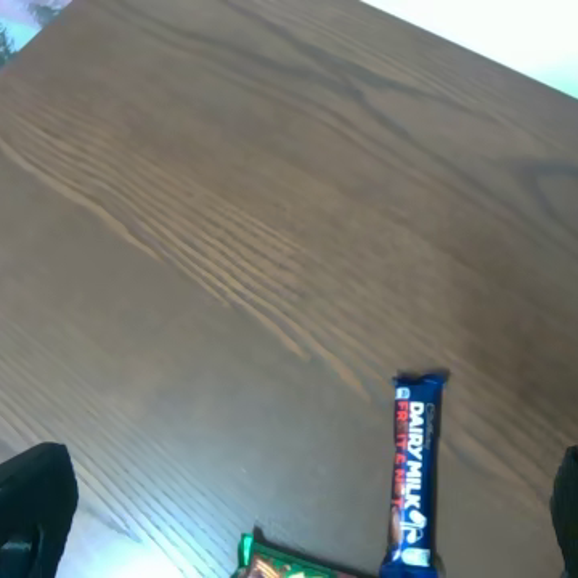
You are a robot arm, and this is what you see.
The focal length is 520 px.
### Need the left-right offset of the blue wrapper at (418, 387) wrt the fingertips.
3.2 inches to the right, roughly.

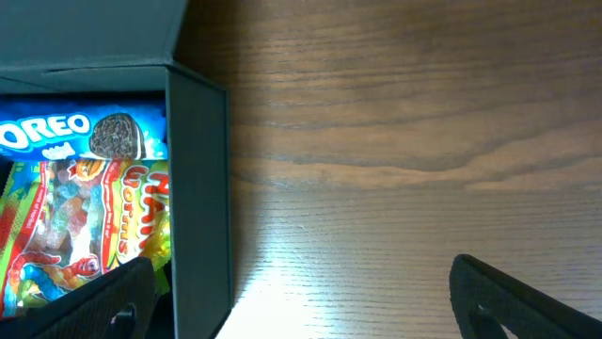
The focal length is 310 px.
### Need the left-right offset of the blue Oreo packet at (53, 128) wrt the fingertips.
6.8 inches to the left, roughly.

